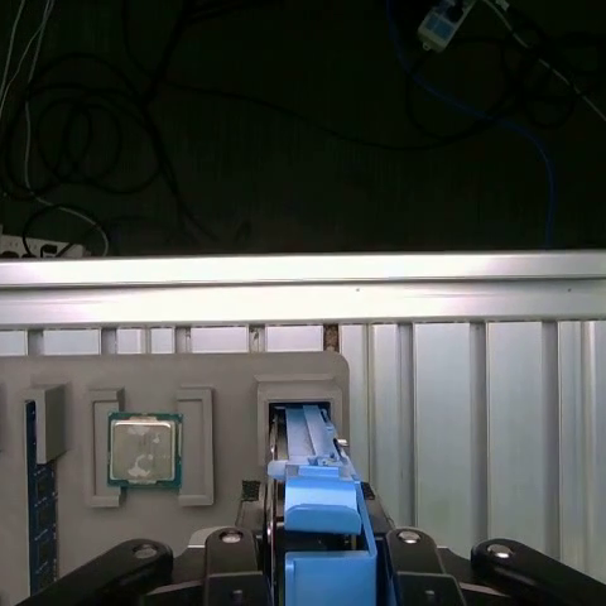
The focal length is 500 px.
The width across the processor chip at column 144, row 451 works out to 3.7 centimetres.
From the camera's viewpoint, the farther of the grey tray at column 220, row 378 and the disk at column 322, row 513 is the grey tray.
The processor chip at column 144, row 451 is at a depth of 24.8 centimetres.
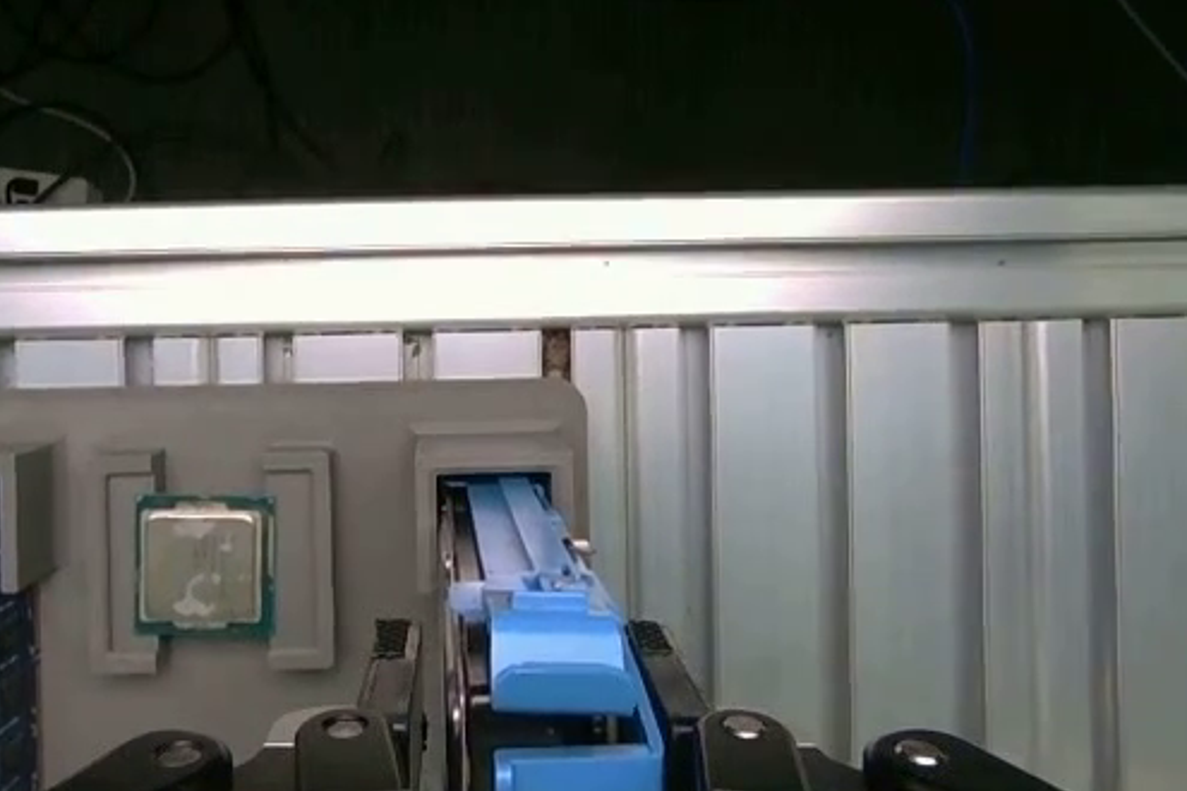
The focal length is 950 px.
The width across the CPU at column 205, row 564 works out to 3.6 centimetres.
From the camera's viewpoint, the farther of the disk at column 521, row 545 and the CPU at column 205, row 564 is the CPU.
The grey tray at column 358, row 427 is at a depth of 26.4 centimetres.
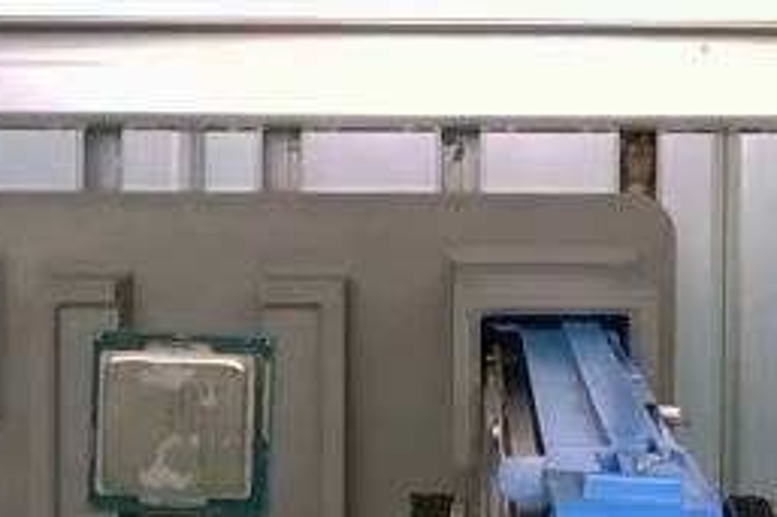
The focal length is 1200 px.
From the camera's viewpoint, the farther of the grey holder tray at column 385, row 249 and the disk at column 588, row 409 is the grey holder tray.
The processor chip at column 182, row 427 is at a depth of 24.5 centimetres.
